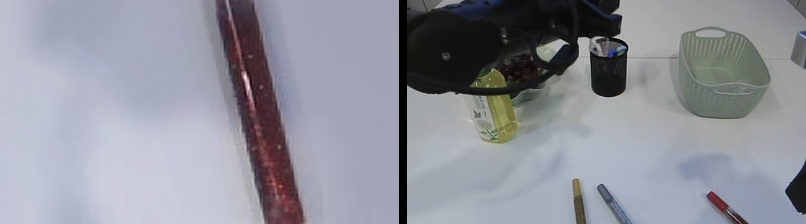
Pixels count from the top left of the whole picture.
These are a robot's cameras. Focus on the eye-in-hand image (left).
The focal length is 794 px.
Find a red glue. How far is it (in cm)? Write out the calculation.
Location: (249, 57)
Edge pixels: (224, 63), (265, 53)
Span in pixels = sqrt((265 - 224)^2 + (63 - 53)^2) = 42 px
Real span ≈ 1.5 cm
Depth = focal length * real span / span in pixels = 794 * 1.5 / 42 = 28.4 cm
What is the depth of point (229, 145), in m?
0.301
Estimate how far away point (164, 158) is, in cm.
30.5
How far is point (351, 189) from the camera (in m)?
0.297
